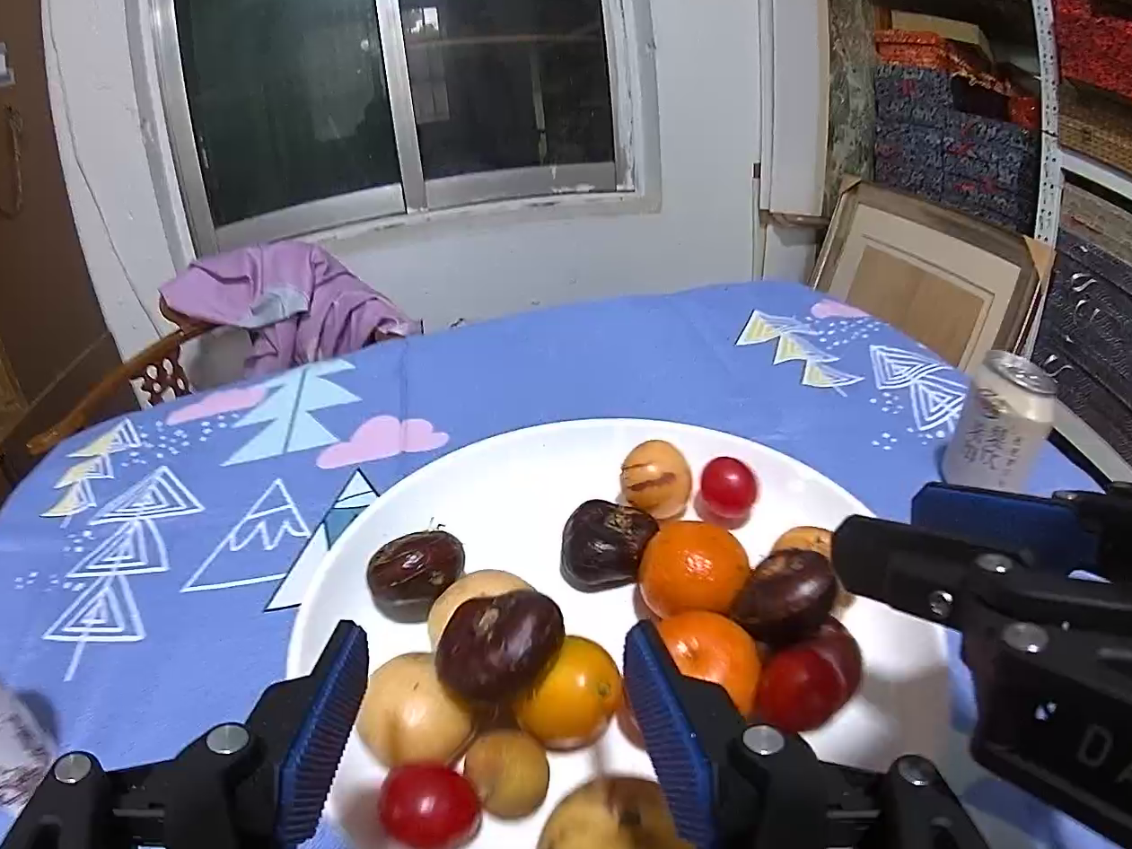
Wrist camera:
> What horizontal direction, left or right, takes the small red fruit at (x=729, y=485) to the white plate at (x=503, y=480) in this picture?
left
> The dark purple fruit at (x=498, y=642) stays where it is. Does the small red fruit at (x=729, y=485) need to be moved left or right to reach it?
left
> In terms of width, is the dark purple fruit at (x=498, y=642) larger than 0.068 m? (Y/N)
N
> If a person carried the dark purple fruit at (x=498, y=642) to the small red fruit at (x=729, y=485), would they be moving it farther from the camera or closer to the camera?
farther
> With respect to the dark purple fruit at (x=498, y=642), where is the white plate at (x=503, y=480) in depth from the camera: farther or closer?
farther
